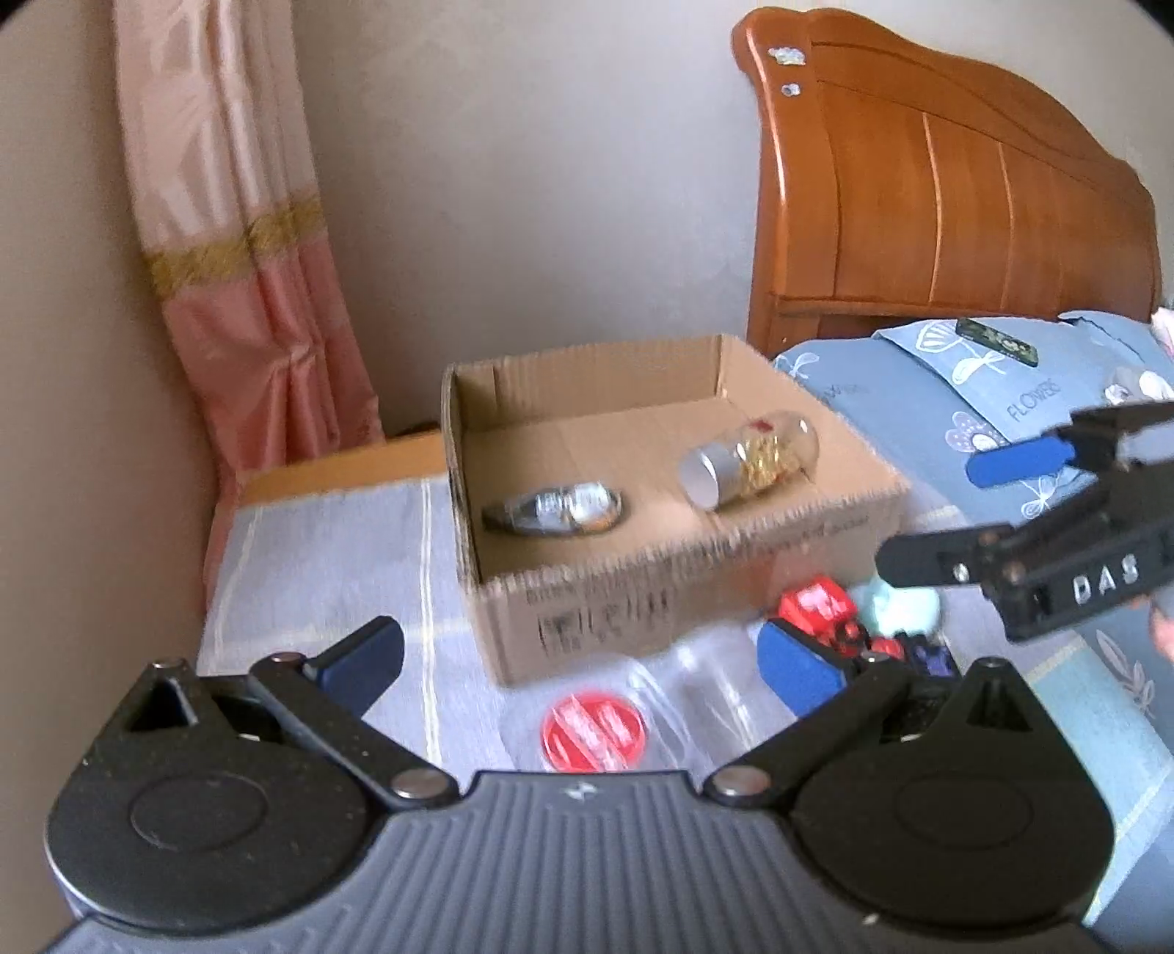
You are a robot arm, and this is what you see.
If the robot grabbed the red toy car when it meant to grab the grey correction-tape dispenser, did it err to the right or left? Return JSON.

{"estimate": "right"}

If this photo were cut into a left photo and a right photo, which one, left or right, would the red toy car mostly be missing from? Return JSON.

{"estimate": "left"}

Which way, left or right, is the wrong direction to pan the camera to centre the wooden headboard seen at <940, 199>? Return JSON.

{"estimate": "left"}

